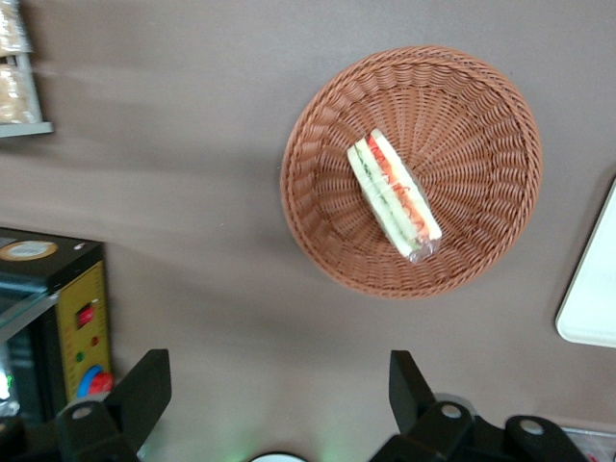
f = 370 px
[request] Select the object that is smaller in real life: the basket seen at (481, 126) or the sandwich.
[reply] the sandwich
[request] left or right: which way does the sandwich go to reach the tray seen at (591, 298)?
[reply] right
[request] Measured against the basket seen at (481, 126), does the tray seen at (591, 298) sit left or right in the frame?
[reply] right
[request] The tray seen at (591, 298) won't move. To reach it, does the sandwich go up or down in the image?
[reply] down
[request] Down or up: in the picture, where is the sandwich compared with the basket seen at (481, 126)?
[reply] down
